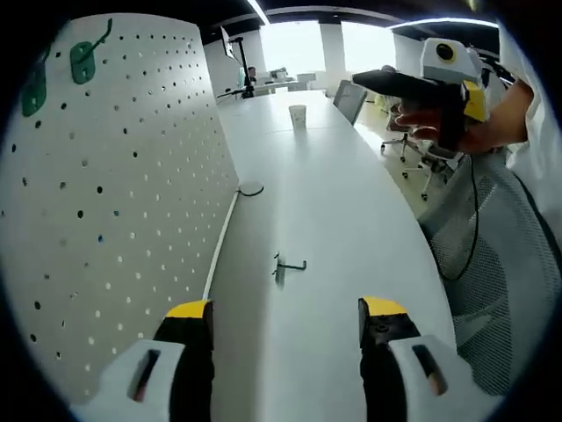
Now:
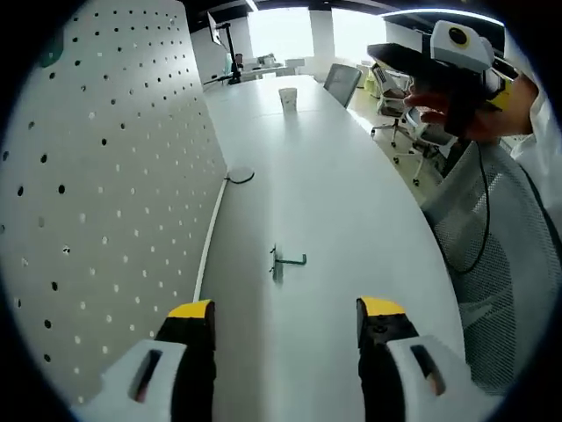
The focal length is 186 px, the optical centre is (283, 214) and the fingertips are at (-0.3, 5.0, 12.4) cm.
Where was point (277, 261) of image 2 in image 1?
[280, 265]
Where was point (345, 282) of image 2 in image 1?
[342, 286]
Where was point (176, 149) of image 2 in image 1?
[194, 164]
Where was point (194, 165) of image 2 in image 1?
[209, 178]
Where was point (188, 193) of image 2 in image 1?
[203, 203]
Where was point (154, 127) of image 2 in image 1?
[176, 143]
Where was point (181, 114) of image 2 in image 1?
[198, 133]
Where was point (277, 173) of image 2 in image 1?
[286, 187]
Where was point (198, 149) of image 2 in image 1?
[213, 164]
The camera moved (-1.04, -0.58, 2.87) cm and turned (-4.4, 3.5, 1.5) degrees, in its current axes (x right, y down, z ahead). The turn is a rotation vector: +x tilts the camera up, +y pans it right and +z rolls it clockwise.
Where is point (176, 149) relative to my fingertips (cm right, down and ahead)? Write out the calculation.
In image 1: (194, 164)
Lens distortion: too large to triangulate
Estimated depth: about 18.6 cm
Right of the camera: about -12.9 cm
Down from the camera: about -7.8 cm
From the fingertips = (right, down, depth) - fingertips = (-12.9, -7.8, 18.6) - (-0.3, 5.0, 12.4) = (-12.6, -12.8, 6.2) cm
Between the fingers? no
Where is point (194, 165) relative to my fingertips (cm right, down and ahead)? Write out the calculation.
In image 1: (209, 178)
Lens distortion: too large to triangulate
Estimated depth: about 23.4 cm
Right of the camera: about -12.6 cm
Down from the camera: about -6.9 cm
From the fingertips = (right, down, depth) - fingertips = (-12.6, -6.9, 23.4) - (-0.3, 5.0, 12.4) = (-12.3, -11.9, 11.0) cm
Between the fingers? no
